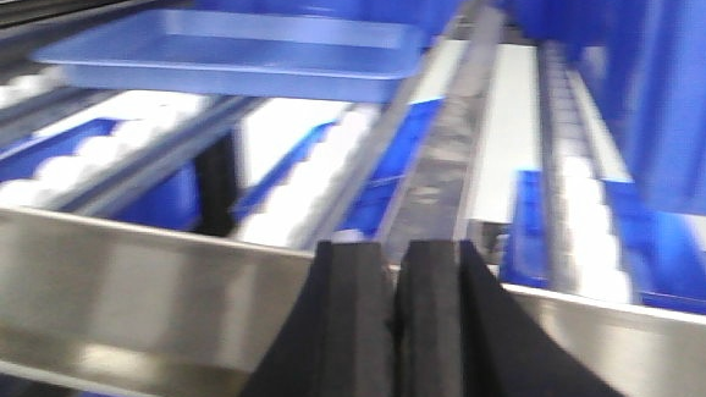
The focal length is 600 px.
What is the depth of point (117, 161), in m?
0.42
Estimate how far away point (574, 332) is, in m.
0.24
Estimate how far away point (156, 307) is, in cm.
25.9
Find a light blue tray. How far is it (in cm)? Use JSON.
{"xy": [233, 53], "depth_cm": 64.9}
